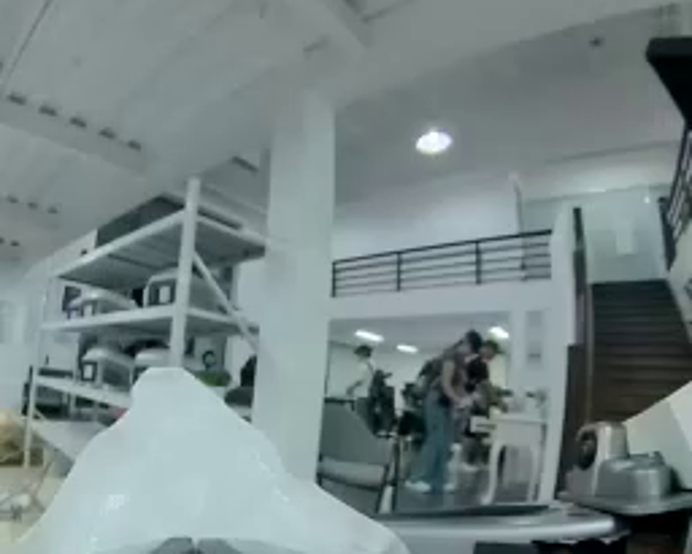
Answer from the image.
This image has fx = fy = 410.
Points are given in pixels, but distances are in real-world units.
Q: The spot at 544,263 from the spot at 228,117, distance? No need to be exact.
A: 628cm
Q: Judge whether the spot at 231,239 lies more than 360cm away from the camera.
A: No
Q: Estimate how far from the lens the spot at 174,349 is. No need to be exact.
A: I'd say 153cm.
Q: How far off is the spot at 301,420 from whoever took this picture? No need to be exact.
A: Roughly 181cm.
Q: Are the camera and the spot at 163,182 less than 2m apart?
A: No
